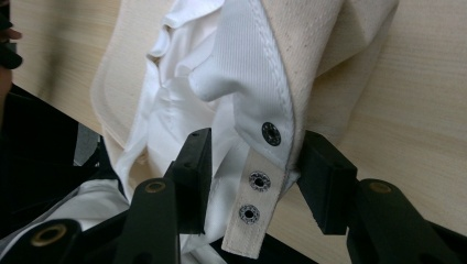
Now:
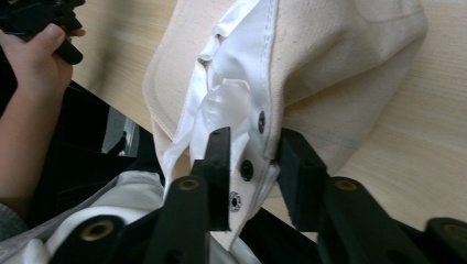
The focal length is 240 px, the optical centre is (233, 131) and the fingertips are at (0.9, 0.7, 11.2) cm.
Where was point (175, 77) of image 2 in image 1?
[127, 79]
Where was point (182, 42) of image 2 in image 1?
[132, 41]
